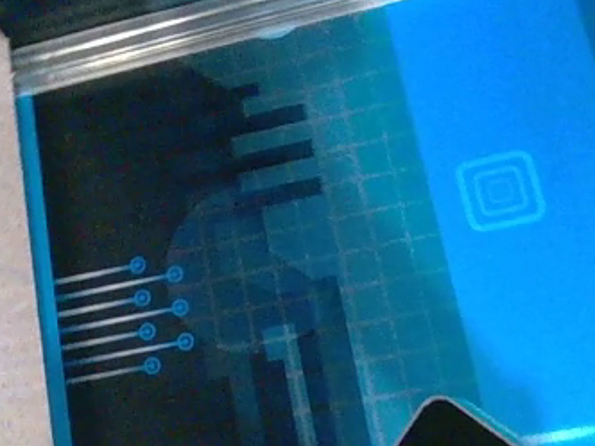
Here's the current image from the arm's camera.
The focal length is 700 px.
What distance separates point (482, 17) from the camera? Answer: ~0.781 meters
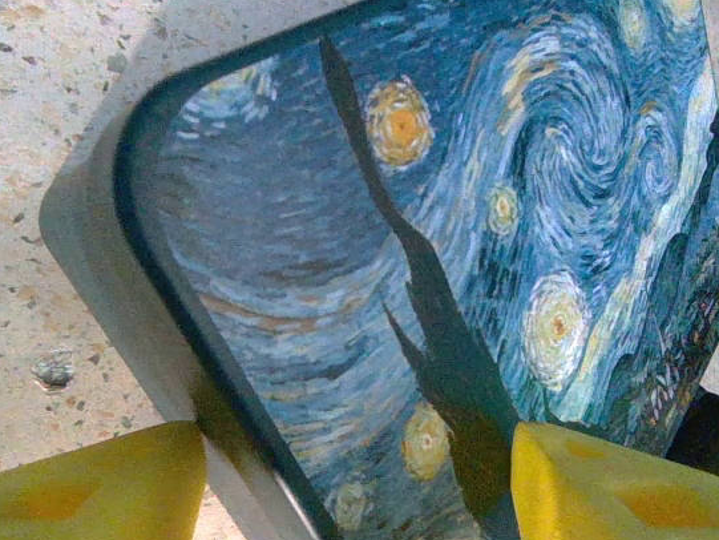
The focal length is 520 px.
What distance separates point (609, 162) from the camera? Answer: ~0.114 meters
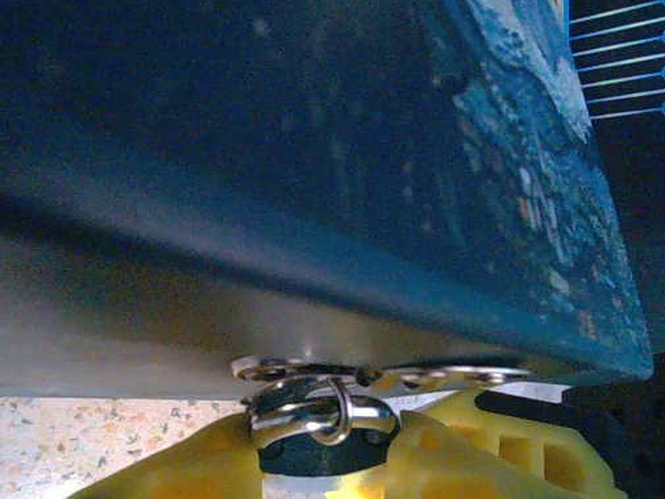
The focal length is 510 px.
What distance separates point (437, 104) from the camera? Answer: ~0.063 meters
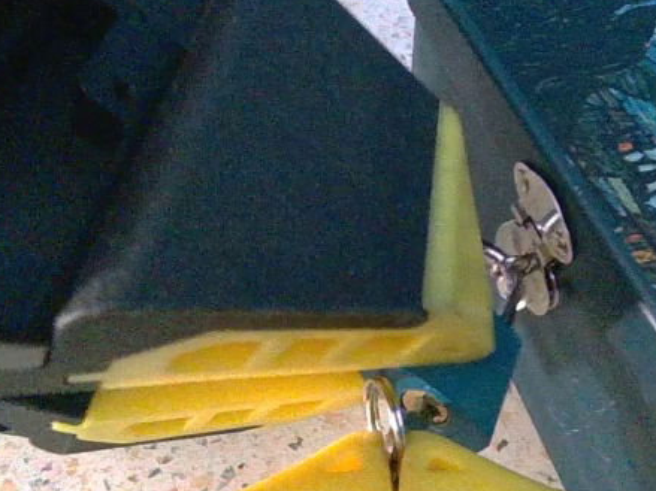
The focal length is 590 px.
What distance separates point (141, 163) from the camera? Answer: ~0.064 meters
